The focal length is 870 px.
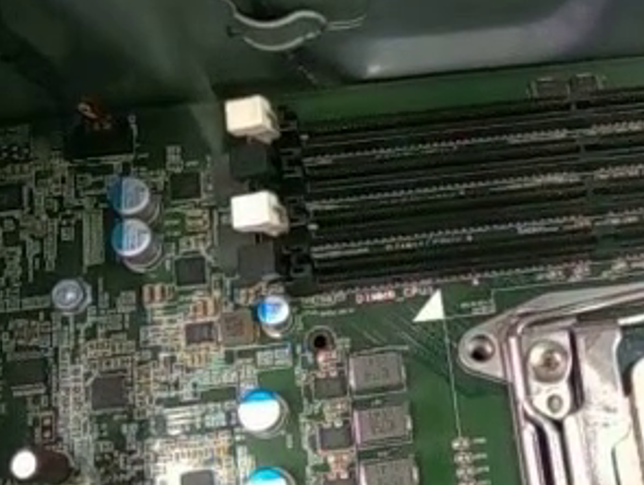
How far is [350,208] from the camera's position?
0.607 ft

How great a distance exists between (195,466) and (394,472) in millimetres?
40

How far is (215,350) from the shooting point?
0.598 feet

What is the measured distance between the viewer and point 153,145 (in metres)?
0.197

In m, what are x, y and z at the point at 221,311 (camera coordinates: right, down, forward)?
(-0.020, 0.014, 0.185)

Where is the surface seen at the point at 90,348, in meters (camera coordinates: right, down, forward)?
(-0.047, 0.022, 0.185)

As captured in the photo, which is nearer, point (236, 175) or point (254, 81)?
point (236, 175)

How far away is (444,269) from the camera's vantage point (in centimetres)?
17.9

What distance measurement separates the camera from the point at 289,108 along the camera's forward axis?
7.72 inches

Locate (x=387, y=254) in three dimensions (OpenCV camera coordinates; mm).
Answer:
(14, 3, 181)

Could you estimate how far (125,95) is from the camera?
196 millimetres

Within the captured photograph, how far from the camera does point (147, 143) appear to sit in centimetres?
19.8

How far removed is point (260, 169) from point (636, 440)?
9.1 cm

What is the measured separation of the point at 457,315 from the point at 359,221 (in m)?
0.029

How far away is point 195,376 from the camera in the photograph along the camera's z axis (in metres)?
0.181

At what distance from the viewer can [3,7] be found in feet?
0.528

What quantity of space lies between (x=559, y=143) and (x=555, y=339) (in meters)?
0.044

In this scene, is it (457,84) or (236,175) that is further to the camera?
(457,84)

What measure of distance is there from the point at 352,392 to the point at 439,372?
1.9 centimetres

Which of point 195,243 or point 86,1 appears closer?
point 86,1

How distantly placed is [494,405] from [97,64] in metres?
0.105
